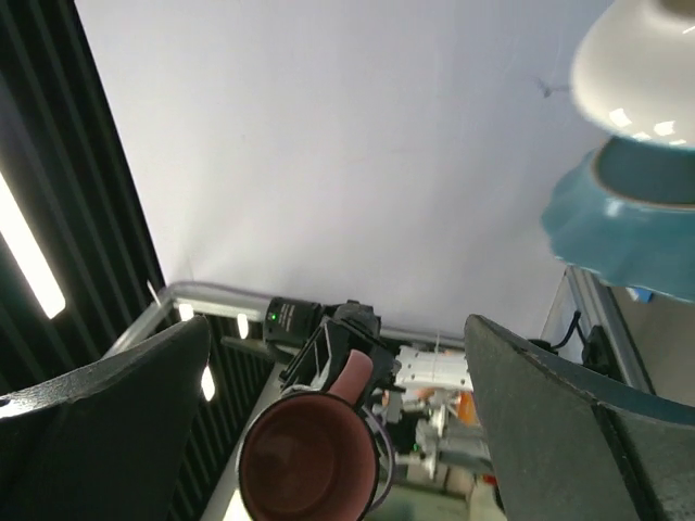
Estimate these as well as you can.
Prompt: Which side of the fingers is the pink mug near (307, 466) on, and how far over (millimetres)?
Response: 22 millimetres to the left

